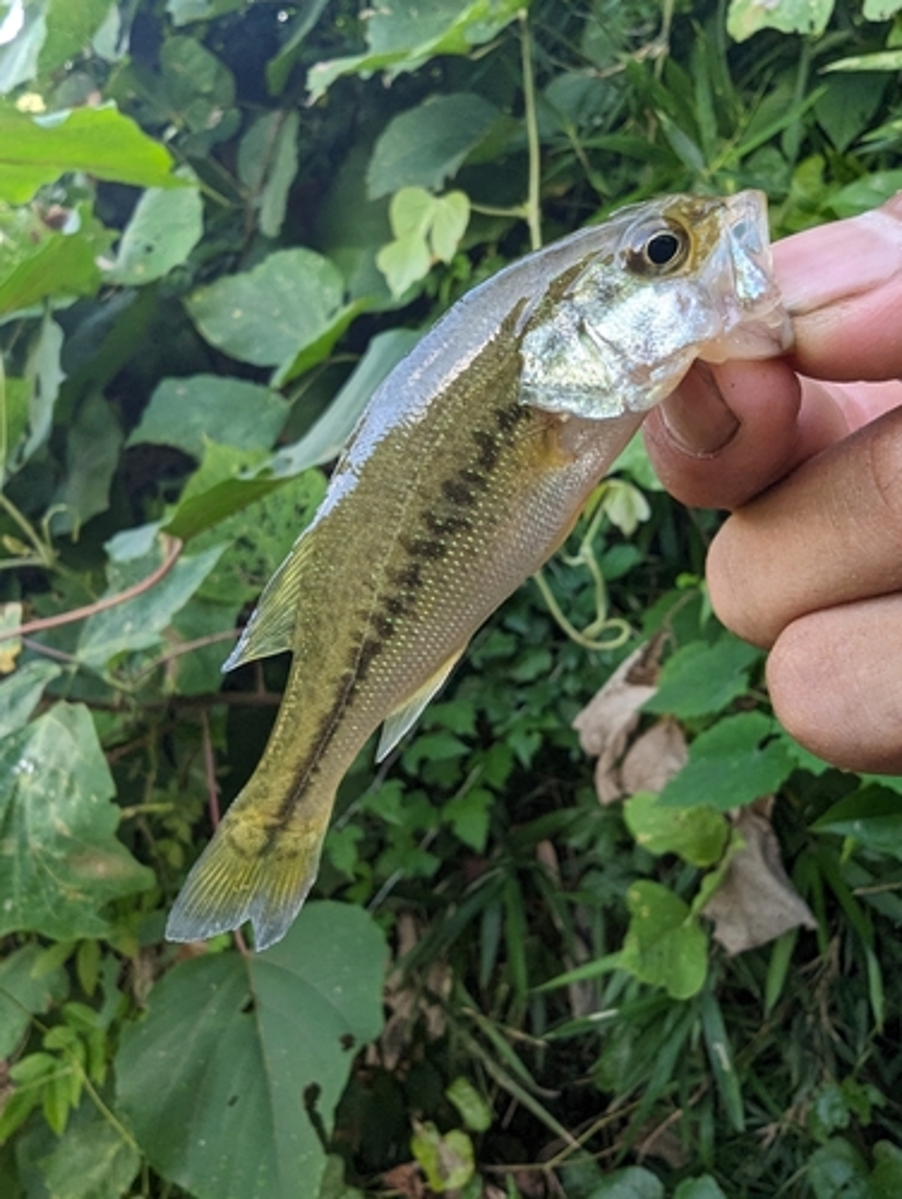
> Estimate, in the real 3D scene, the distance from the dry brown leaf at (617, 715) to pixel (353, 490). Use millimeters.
184 millimetres
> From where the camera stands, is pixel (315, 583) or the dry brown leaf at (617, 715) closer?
pixel (315, 583)
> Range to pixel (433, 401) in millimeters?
227 millimetres
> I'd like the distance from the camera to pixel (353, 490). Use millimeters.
232 millimetres
